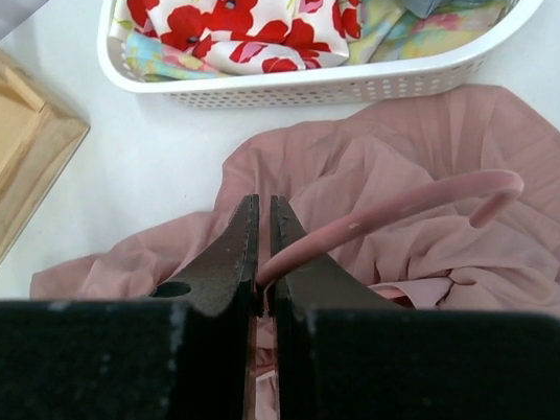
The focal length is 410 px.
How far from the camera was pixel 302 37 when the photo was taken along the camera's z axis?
1.113 ft

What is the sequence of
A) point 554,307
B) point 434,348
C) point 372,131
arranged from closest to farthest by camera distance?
1. point 434,348
2. point 554,307
3. point 372,131

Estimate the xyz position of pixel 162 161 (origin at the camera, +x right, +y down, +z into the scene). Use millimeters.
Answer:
(-130, -54, 445)

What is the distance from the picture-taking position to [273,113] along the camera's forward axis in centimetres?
39.5

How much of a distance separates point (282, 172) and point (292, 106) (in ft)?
0.226

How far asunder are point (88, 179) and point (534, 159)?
0.444 metres

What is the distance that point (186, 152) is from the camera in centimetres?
43.3

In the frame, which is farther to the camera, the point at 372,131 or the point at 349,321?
the point at 372,131

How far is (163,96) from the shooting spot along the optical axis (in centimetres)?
45.4

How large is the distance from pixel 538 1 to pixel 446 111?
96mm

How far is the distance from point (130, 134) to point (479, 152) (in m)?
0.363

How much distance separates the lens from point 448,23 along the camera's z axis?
31.7 cm

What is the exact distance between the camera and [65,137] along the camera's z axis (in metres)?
0.465

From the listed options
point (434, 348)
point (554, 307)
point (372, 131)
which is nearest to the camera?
point (434, 348)

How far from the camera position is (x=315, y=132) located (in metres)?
0.353

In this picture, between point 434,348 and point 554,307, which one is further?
point 554,307

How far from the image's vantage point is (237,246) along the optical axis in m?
0.106

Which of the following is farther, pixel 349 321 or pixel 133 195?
pixel 133 195

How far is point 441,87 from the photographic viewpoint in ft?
1.044

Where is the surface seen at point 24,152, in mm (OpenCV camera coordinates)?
(-280, -64, 436)

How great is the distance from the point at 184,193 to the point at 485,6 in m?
0.308

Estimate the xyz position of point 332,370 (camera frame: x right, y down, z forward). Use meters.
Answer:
(0.005, 0.015, 0.039)

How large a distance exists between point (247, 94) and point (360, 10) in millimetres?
119
